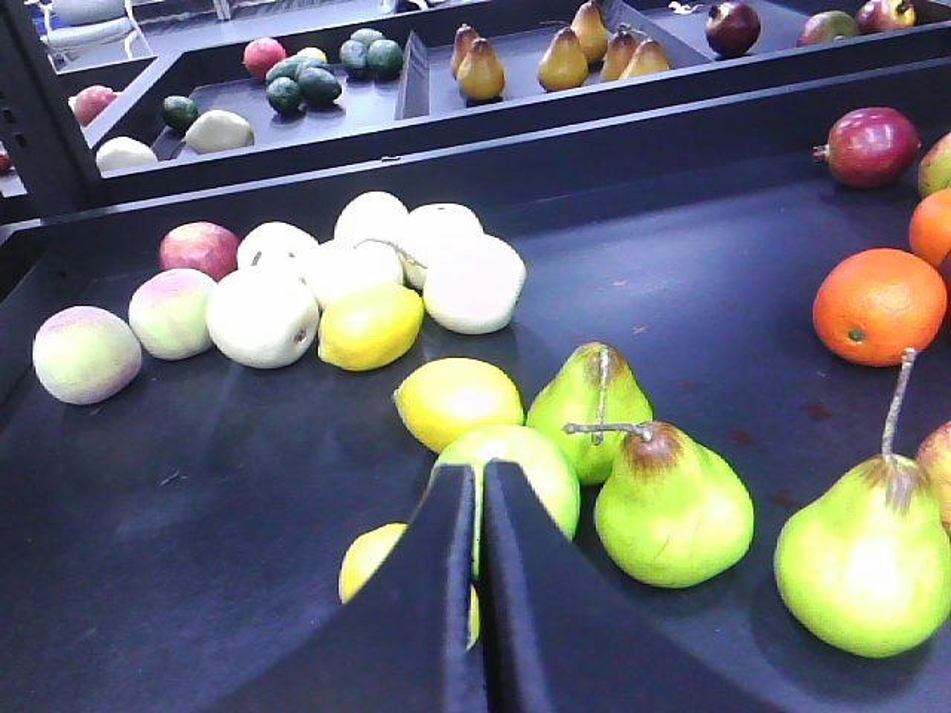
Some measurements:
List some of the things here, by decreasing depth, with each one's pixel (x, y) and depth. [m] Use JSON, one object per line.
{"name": "red apple", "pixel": [260, 55], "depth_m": 1.410}
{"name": "red apple", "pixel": [91, 100], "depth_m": 1.271}
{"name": "brown pear", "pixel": [587, 24], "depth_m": 1.197}
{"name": "brown pear", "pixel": [464, 37], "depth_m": 1.176}
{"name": "brown pear", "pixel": [480, 76], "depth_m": 1.132}
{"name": "brown pear", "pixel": [563, 64], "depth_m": 1.108}
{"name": "brown pear", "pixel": [623, 43], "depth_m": 1.015}
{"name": "brown pear", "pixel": [650, 57], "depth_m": 0.967}
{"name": "red apple", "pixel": [208, 247], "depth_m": 0.694}
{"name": "yellow lemon", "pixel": [372, 327], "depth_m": 0.563}
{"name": "orange fruit", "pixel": [930, 220], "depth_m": 0.561}
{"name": "orange fruit", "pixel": [877, 303], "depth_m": 0.471}
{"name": "black tray", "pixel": [170, 542], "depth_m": 0.464}
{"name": "yellow lemon", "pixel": [443, 400], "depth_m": 0.460}
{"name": "green pear", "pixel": [596, 383], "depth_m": 0.414}
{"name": "green pear", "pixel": [670, 511], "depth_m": 0.352}
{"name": "green pear", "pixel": [865, 566], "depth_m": 0.315}

